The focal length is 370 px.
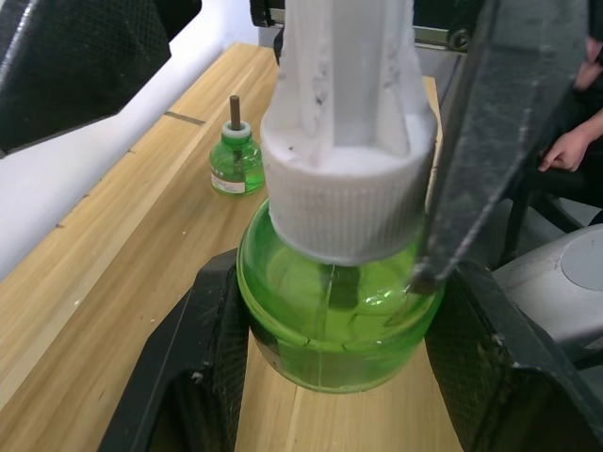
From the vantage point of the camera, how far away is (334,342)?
0.07 m

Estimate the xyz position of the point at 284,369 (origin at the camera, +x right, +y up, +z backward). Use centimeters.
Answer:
(-0.4, -3.0, -7.7)

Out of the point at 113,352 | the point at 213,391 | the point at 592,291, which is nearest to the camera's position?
the point at 213,391

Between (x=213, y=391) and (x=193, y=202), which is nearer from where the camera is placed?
(x=213, y=391)

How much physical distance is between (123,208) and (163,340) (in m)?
0.23

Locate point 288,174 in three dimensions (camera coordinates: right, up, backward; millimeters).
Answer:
(-2, 7, -53)

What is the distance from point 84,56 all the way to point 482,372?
0.09 m

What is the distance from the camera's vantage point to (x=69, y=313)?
0.672ft

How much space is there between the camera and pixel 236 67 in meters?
0.46

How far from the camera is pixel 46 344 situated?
0.19 metres

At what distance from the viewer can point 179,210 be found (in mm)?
270

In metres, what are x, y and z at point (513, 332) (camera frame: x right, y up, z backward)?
(0.035, -0.018, -0.060)

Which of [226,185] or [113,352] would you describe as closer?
[113,352]

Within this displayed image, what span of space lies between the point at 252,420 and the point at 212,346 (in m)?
0.14

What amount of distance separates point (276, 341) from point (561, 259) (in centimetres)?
31.0

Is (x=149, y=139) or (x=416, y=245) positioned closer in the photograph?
(x=416, y=245)

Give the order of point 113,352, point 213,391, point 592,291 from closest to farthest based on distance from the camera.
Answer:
point 213,391 < point 113,352 < point 592,291

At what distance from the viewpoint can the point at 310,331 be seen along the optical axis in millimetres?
65

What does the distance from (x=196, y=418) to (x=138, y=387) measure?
0.44 inches

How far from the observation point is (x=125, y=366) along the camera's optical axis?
0.616 ft

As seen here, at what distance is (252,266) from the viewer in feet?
0.23

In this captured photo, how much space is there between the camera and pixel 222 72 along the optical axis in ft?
1.45

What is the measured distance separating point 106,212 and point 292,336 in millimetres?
240
